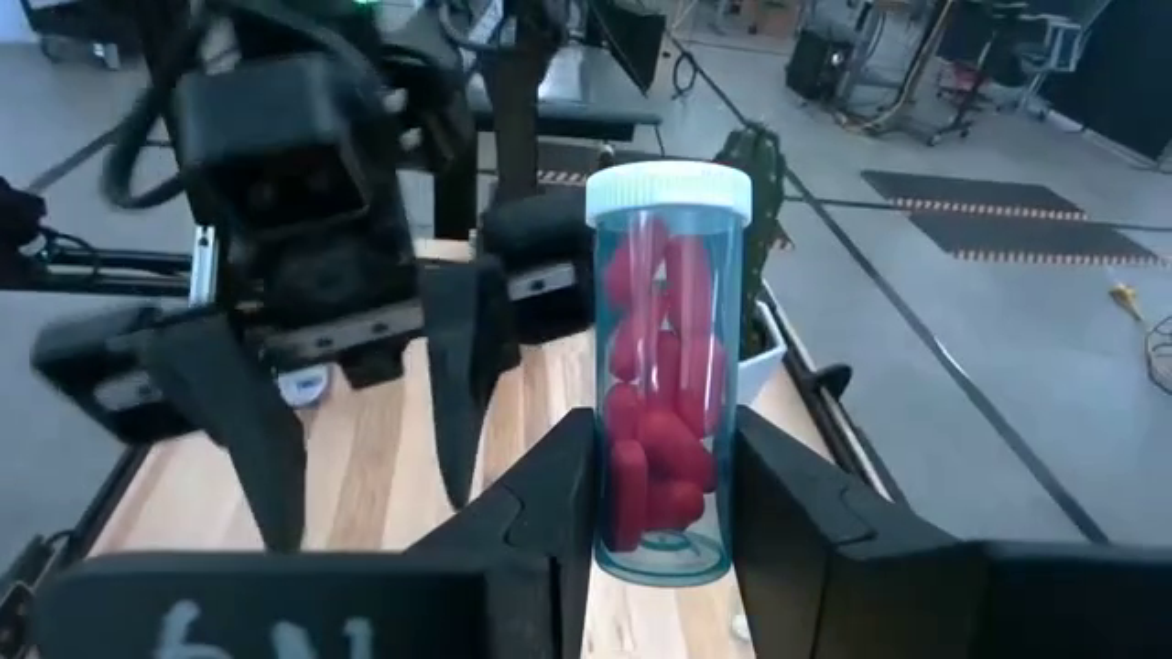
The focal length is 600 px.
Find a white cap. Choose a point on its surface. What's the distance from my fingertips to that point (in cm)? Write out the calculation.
Where the fingertips would meet: at (651, 436), depth: about 10.9 cm
White cap: at (632, 185), depth: about 9.3 cm
Ahead = object depth - fingertip depth = 9.3 - 10.9 = -1.6 cm
Right of the fingertips: about -0.4 cm
Down from the fingertips: about -4.2 cm
Straight-line distance = sqrt(ahead^2 + right^2 + down^2) = sqrt((-1.6)^2 + (-0.4)^2 + (-4.2)^2) = 4.5 cm
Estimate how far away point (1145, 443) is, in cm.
228.9
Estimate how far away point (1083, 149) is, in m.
5.158
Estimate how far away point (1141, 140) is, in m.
4.777
